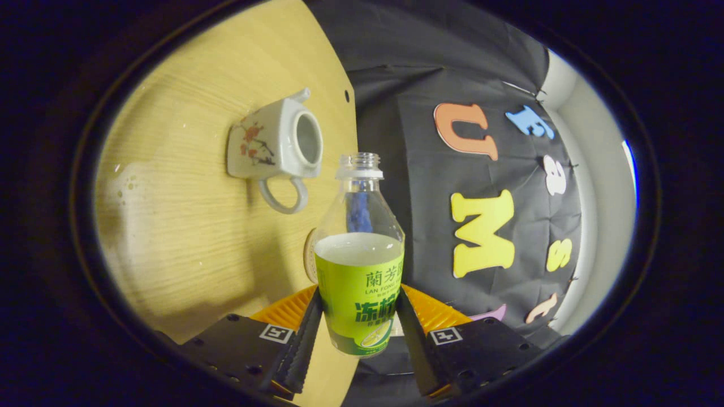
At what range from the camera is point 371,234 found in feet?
0.34

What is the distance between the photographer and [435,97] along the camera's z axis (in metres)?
0.66

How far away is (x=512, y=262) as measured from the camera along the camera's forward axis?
1.894 ft

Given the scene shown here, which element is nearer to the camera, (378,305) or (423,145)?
(378,305)

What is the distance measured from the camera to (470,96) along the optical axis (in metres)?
0.64

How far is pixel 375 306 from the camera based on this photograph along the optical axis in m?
0.10

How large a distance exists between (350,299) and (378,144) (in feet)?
2.21

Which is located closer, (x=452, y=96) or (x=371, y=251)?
(x=371, y=251)

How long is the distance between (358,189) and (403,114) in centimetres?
73.1

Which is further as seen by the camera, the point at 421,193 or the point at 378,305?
the point at 421,193

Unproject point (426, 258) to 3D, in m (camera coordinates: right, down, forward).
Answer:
(0.235, 0.216, 0.622)

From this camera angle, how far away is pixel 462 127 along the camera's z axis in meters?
0.65

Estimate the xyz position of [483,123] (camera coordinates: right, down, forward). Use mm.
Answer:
(577, -459, 637)

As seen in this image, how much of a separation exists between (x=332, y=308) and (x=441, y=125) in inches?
31.98

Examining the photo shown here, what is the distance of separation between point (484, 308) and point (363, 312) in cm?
83.5

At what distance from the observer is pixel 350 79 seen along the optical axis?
69.8 cm

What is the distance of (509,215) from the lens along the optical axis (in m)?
0.60

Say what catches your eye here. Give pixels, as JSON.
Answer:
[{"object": "green-labelled clear plastic water bottle", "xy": [360, 265]}, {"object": "pale wooden table", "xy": [186, 237]}]
